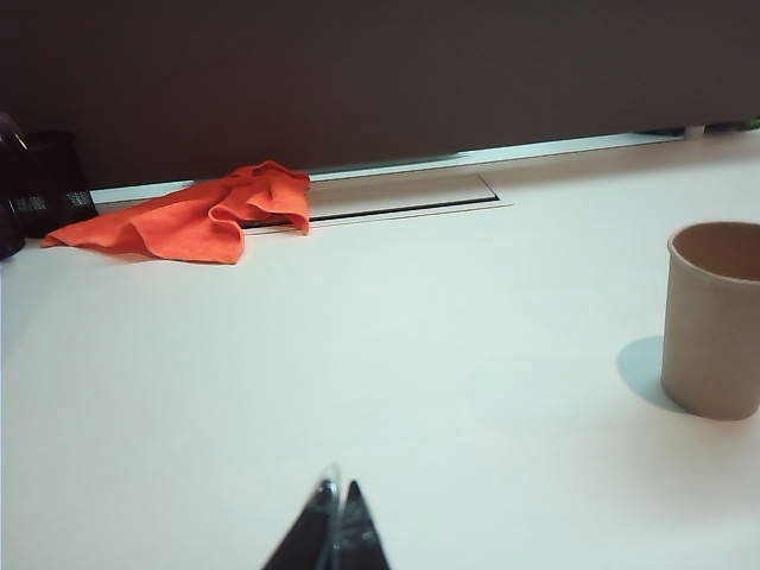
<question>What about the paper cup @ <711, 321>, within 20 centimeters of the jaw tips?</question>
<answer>No.</answer>
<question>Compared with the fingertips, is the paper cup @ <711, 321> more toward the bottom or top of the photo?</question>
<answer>Top.</answer>
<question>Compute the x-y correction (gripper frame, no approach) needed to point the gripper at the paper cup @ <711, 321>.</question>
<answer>Right 17.0 centimeters; down 6.9 centimeters.</answer>
